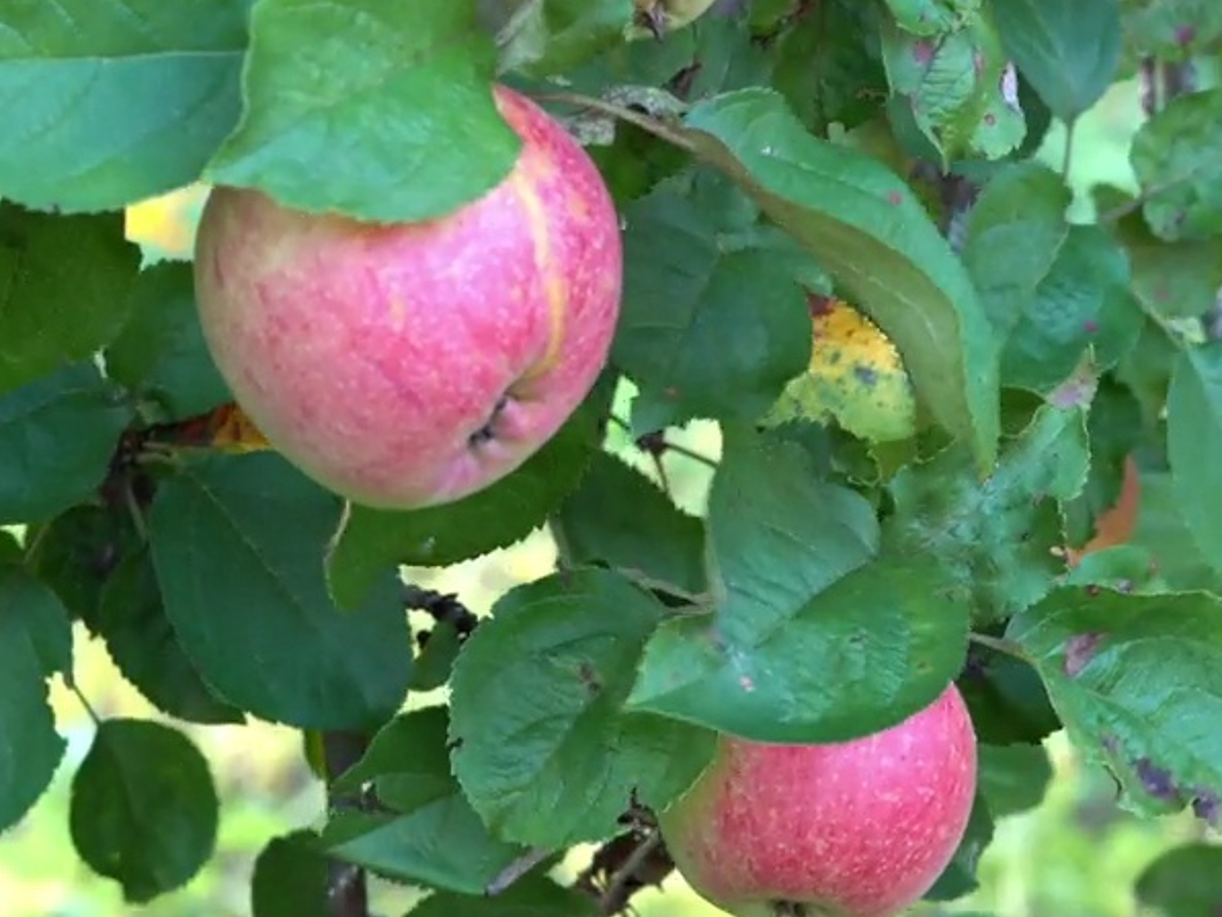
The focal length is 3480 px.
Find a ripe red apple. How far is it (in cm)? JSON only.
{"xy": [417, 321], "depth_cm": 58.0}
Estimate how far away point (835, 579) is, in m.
0.657
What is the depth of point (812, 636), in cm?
63.9
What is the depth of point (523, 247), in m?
0.586
